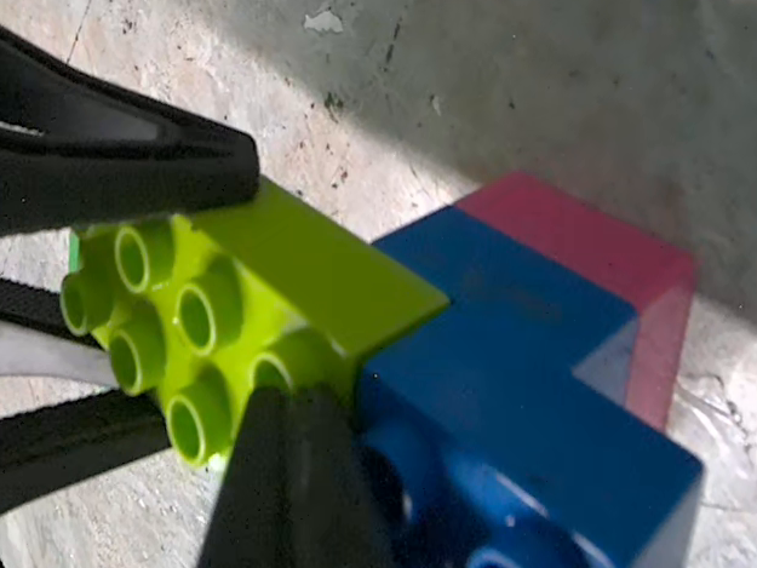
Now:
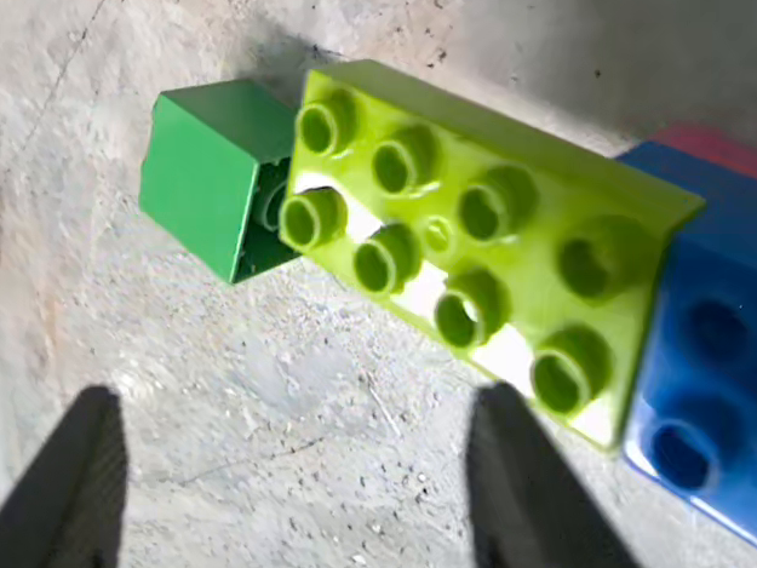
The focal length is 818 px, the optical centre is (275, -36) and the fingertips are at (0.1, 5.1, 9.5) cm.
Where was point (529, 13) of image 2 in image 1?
[419, 133]
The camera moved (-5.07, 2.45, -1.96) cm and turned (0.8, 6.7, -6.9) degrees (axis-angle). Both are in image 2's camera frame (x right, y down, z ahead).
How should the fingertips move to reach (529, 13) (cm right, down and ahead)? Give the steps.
Same point in image 1: (419, 133)
Lens distortion: small
Corrected for the turn = (419, 133) rotated by (-0.8, -6.7, 6.9) degrees = (301, 153)
Parallax in x = 301 - 529 = -228 px
Pixels from centre = 301 - 275 = 26 px
Depth = (focal length * move right - pixels from centre * move ahead) / parallax = (818 * (-5.07) - 26 * (-1.96)) / (-228) = (-4147.26 - (-50.96)) / (-228) = -4096.3 / (-228) = 18.0 cm
Right of the camera = (x - centre x) * depth / focal length = (529 - 275) * 18.0 / 818 = 5.6 cm
Down from the camera = (y - centre y) * depth / focal length = (13 - (-36)) * 18.0 / 818 = 1.1 cm
Offset = (right, down, depth) - fingertips = (5.6, 1.1, 18.0) - (0.1, 5.1, 9.5) = (5.5, -4.0, 8.5) cm
Between the fingers? no
